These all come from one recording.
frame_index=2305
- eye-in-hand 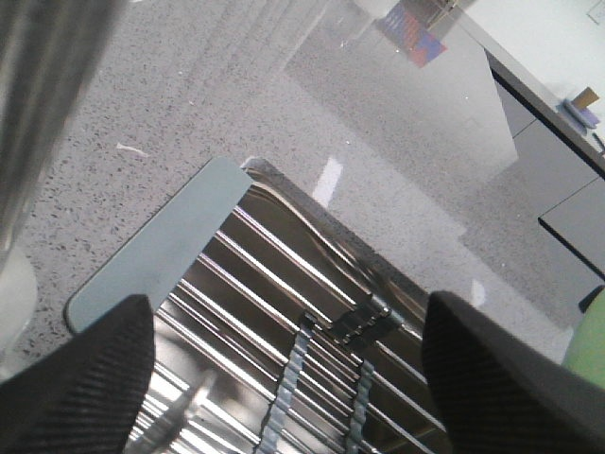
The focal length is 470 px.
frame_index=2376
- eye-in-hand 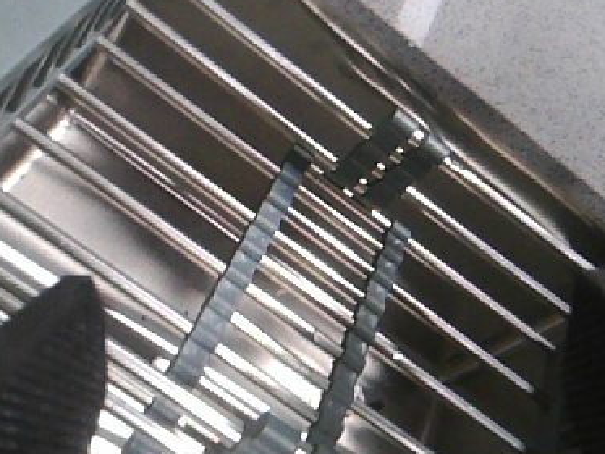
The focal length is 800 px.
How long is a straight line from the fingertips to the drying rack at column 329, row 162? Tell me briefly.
Around 321 mm, I'd say.
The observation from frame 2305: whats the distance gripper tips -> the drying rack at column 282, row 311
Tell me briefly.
Estimated at 291 mm.
